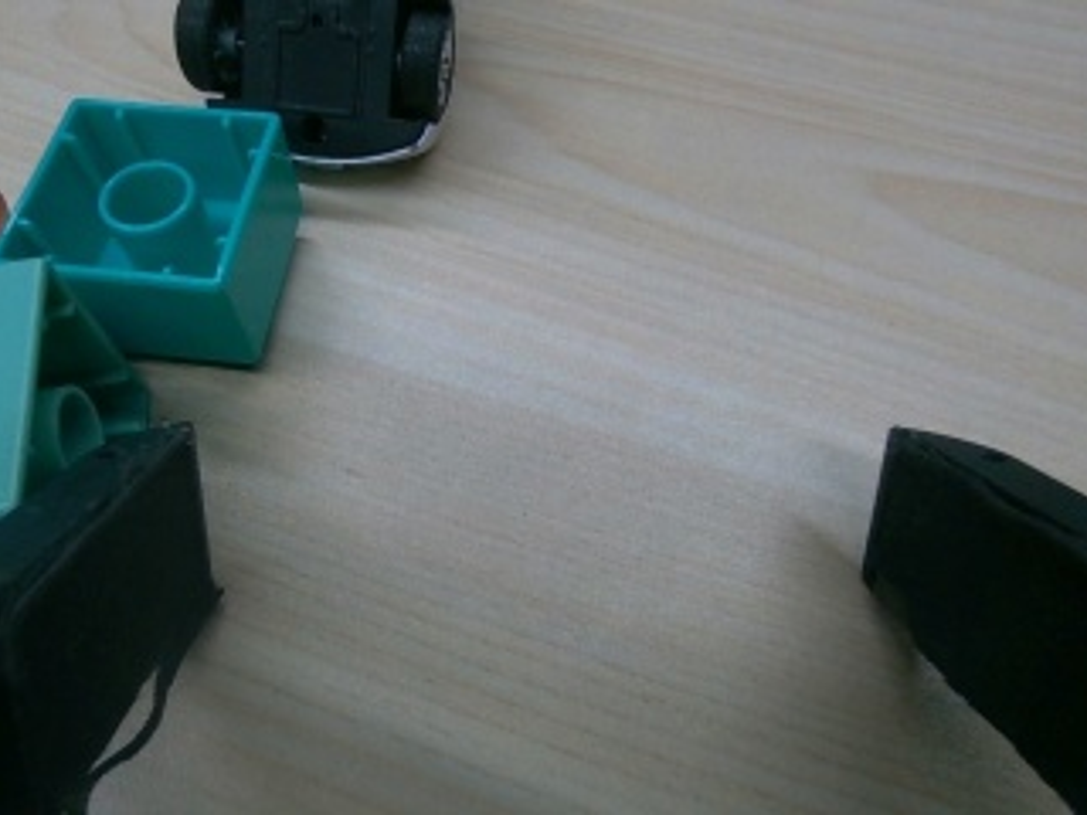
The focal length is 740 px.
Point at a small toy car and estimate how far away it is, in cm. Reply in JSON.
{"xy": [337, 62], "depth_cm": 11.6}
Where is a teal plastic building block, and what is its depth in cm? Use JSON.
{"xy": [157, 208], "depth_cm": 10.8}
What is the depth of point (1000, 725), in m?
0.071
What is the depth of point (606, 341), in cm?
11.7
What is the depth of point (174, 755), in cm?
8.9
